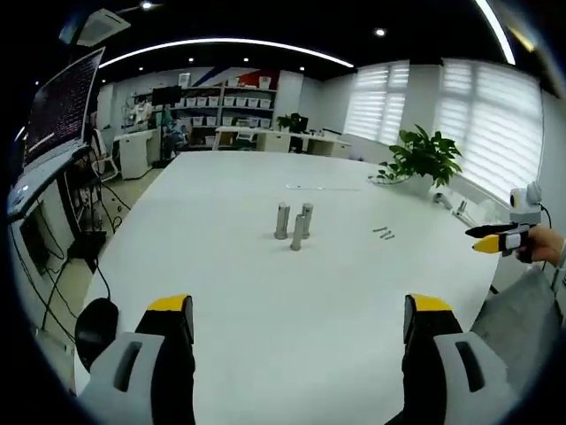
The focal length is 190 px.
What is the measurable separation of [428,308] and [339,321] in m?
0.131

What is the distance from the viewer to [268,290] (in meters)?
0.208

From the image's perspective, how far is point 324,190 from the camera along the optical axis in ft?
1.512

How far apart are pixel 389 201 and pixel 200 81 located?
442.3cm

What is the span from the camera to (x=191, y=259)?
221 mm

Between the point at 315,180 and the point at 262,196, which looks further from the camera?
the point at 315,180

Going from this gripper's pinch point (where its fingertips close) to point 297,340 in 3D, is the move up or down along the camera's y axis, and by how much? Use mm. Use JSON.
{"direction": "down", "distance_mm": 67}

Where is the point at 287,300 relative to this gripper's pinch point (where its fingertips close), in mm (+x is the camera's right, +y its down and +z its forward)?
(-13, 38, 85)

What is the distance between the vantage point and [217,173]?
0.465m

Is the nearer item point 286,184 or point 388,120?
point 286,184

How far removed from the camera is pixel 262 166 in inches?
21.51

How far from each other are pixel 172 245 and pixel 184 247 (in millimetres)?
21

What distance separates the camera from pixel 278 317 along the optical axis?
0.180 m

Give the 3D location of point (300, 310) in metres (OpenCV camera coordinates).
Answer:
(0.005, 0.105, 0.191)

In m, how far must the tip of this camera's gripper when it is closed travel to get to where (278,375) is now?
0.089

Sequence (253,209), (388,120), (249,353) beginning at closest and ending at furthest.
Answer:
(249,353), (253,209), (388,120)

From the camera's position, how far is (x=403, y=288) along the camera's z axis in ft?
0.760

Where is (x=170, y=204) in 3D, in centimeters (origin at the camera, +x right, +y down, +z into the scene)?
(-25.1, -2.3, 31.3)

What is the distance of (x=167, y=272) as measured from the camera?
0.635ft

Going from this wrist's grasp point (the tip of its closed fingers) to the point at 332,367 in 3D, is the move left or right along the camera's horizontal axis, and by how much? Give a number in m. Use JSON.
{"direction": "right", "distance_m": 0.032}

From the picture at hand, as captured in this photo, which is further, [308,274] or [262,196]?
[262,196]

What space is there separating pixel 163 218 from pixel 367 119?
325.4 cm

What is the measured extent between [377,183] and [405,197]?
0.354 feet

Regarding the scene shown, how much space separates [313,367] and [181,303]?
0.445 feet

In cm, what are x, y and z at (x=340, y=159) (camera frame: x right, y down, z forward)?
(19.0, -24.1, 75.8)

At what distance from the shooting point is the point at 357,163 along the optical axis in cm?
77.5

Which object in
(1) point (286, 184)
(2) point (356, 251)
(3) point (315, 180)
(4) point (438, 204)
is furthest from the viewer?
(4) point (438, 204)
